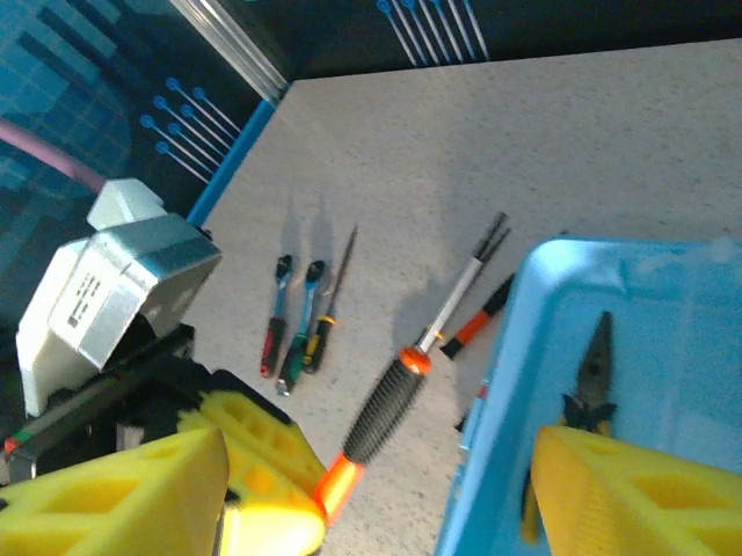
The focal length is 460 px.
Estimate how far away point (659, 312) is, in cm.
30.7
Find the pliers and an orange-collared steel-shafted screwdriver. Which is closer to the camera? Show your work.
Pliers: at (588, 410), depth ≈ 29.7 cm
Orange-collared steel-shafted screwdriver: at (390, 400), depth ≈ 14.6 cm
Compare the depths: 14.6 < 29.7
Closer: orange-collared steel-shafted screwdriver
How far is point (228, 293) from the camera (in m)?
0.59
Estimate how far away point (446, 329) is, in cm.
39.5
